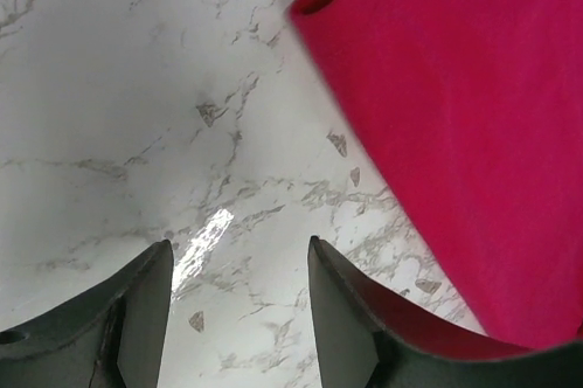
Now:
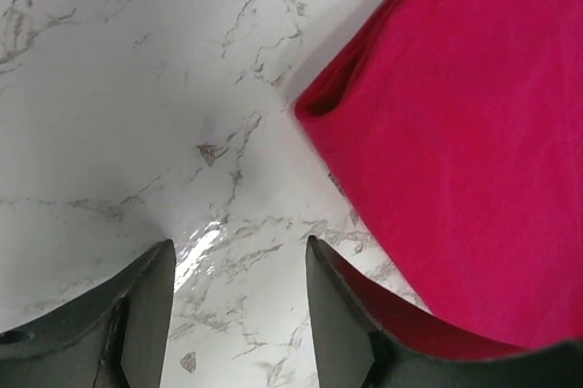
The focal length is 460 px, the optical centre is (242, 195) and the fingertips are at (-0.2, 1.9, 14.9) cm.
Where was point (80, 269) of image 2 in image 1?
[87, 229]
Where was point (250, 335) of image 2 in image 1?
[256, 296]
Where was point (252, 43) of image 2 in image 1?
[246, 3]
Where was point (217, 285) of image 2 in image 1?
[222, 246]
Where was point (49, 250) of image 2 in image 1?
[58, 210]
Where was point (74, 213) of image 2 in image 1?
[79, 173]
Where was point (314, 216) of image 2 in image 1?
[315, 177]
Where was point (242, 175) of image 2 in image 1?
[241, 136]
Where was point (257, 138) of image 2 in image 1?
[255, 99]
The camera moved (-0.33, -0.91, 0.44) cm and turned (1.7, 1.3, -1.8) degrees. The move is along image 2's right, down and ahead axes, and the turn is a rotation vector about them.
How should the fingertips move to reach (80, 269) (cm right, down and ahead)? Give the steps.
Match in image 1: (87, 229)
Lens distortion: small
Corrected for the turn = (87, 229) rotated by (-1.7, -1.3, 1.8) degrees = (74, 238)
Parallax in y = 238 - 269 = -31 px
Pixels from centre = 238 - 195 = 43 px
Depth = (focal length × move down - pixels from centre × move ahead) / parallax = (460 × (-0.91) - 43 × 0.44) / (-31) = (-418.6 - 18.92) / (-31) = -437.52 / (-31) = 14.1 cm
Right of the camera = (x - centre x) × depth / focal length = (80 - 242) × 14.1 / 460 = -5.0 cm
Down from the camera = (y - centre y) × depth / focal length = (269 - 195) × 14.1 / 460 = 2.3 cm
From the fingertips = (right, down, depth) - fingertips = (-5.0, 2.3, 14.1) - (-0.2, 1.9, 14.9) = (-4.8, 0.4, -0.8) cm
Between the fingers? maybe
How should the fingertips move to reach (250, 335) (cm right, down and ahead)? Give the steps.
Match in image 1: (256, 296)
Lens distortion: small
Corrected for the turn = (256, 296) rotated by (-1.7, -1.3, 1.8) degrees = (242, 311)
Parallax in y = 311 - 335 = -24 px
Pixels from centre = 311 - 195 = 116 px
Depth = (focal length × move down - pixels from centre × move ahead) / parallax = (460 × (-0.91) - 116 × 0.44) / (-24) = (-418.6 - 51.04) / (-24) = -469.64 / (-24) = 19.6 cm
Right of the camera = (x - centre x) × depth / focal length = (250 - 242) × 19.6 / 460 = 0.3 cm
Down from the camera = (y - centre y) × depth / focal length = (335 - 195) × 19.6 / 460 = 6.0 cm
From the fingertips = (right, down, depth) - fingertips = (0.3, 6.0, 19.6) - (-0.2, 1.9, 14.9) = (0.5, 4.1, 4.7) cm
Between the fingers? no
